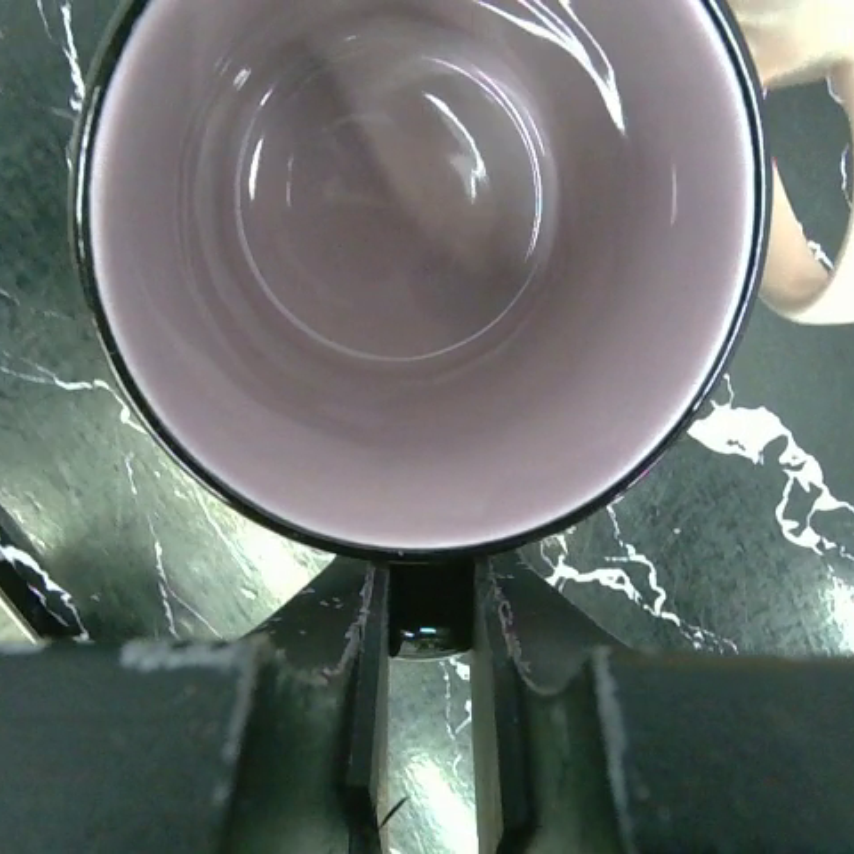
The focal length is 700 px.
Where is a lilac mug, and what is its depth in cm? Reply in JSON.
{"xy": [422, 257], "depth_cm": 13.2}
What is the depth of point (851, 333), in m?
0.187
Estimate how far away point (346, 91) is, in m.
0.124
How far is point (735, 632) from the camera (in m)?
0.218
